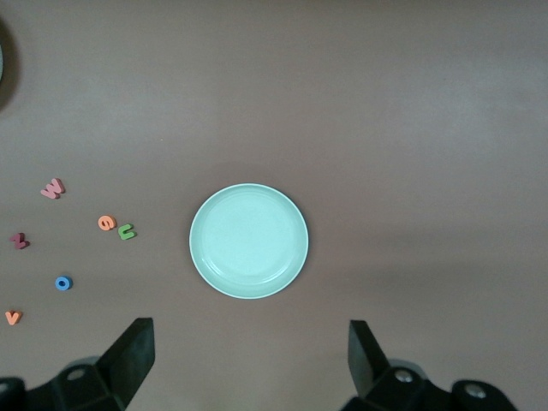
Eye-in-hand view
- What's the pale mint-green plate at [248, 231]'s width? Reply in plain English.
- roughly 19.8 cm
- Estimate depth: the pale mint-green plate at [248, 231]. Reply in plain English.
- It's about 57.0 cm away.
